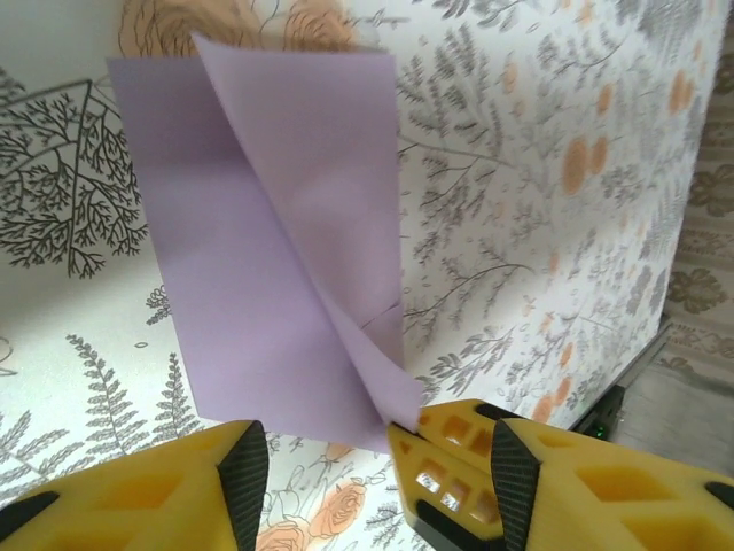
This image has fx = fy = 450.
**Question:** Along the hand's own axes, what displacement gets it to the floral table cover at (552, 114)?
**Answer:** In the end effector's own frame, reaching the floral table cover at (552, 114) takes a move of 10.5cm right, 4.3cm up and 21.1cm forward.

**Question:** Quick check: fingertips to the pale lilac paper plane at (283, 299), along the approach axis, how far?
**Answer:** For the fingertips to be even with the pale lilac paper plane at (283, 299), the arm must advance 7.1cm.

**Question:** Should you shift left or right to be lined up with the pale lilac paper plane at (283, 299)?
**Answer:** To center on the pale lilac paper plane at (283, 299), the arm must translate left.

